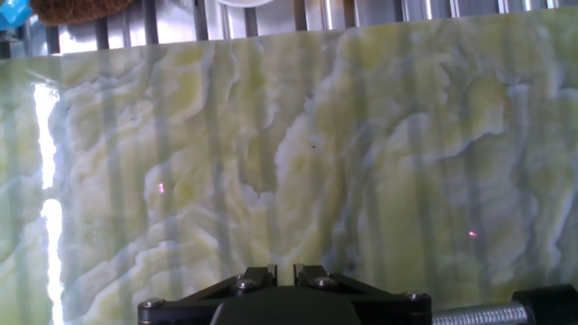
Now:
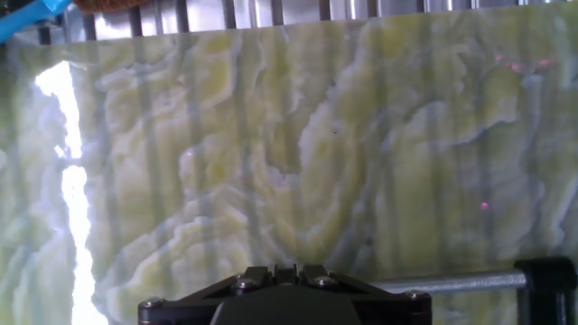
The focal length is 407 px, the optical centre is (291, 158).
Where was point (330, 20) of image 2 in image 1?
[307, 30]
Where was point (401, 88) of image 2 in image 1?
[381, 100]
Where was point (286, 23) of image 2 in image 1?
[261, 33]
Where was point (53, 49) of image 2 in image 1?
[13, 63]
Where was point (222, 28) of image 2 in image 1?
[193, 39]
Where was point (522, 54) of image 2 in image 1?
[506, 64]
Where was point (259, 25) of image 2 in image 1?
[232, 37]
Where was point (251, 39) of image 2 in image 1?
[224, 50]
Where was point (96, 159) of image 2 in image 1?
[54, 179]
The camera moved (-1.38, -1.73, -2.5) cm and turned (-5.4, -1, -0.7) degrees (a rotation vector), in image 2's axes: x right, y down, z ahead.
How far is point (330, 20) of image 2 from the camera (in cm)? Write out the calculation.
Same point in image 1: (307, 30)
Lens distortion: small
With the camera's turn undone = (307, 30) rotated by (5.4, 1, 0.7) degrees = (317, -13)
Shift in y = -13 − 20 = -33 px
Pixels from centre = -13 − 158 = -171 px
Depth = (focal length × move down − pixels from centre × move ahead) / shift = (407 × (-1.73) − (-171) × (-2.5)) / (-33) = (-704.11 − 427.5) / (-33) = -1131.61 / (-33) = 34.3 cm
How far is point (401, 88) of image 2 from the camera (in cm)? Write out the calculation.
Same point in image 1: (381, 100)
Lens distortion: small
With the camera's turn undone = (381, 100) rotated by (5.4, 1, 0.7) degrees = (391, 61)
Shift in y = 61 − 88 = -27 px
Pixels from centre = 61 − 158 = -97 px
Depth = (focal length × move down − pixels from centre × move ahead) / shift = (407 × (-1.73) − (-97) × (-2.5)) / (-27) = (-704.11 − 242.5) / (-27) = -946.61 / (-27) = 35.1 cm
